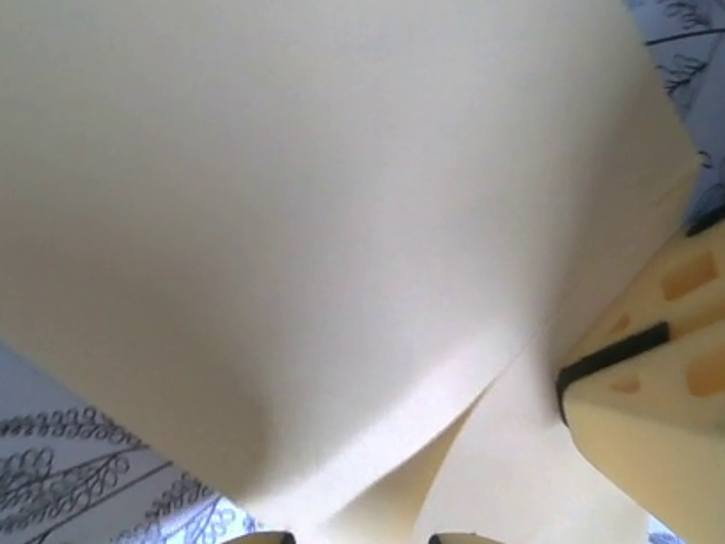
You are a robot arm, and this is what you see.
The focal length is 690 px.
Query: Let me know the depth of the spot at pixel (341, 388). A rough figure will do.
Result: 11 centimeters, roughly.
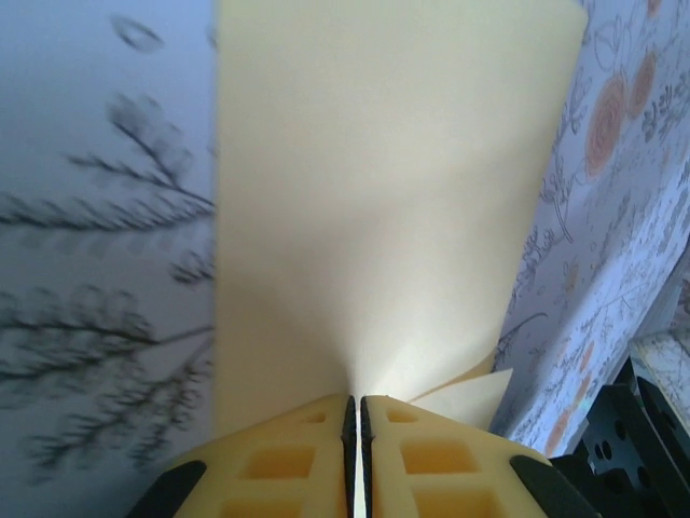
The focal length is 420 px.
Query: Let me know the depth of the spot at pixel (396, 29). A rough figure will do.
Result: 7 centimeters, roughly.
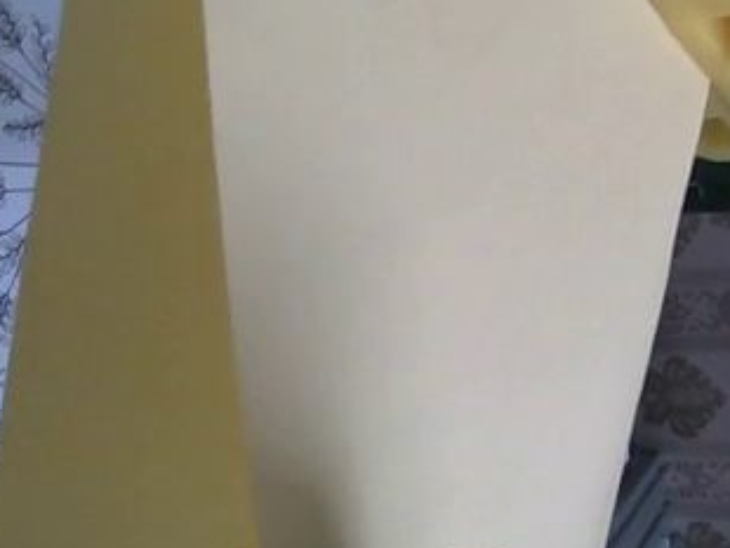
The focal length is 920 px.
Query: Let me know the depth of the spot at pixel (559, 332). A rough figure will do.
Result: 12 centimeters, roughly.
